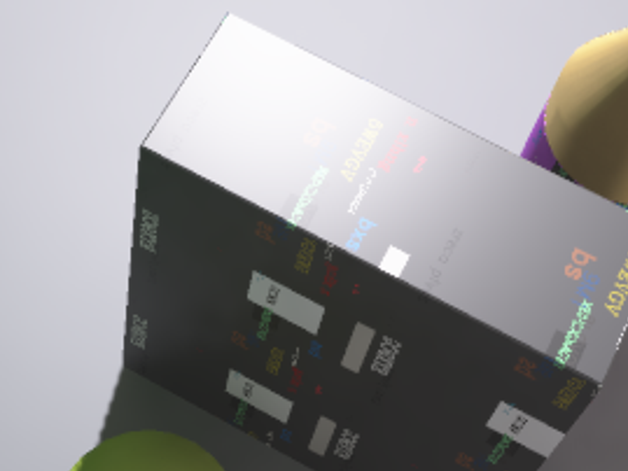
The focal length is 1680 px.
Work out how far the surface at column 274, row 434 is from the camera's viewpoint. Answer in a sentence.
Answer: Its depth is about 27.5 inches.
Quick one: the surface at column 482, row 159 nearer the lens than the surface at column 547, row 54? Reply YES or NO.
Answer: YES
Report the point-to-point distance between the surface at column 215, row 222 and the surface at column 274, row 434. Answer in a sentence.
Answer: I'd say 6.3 inches.
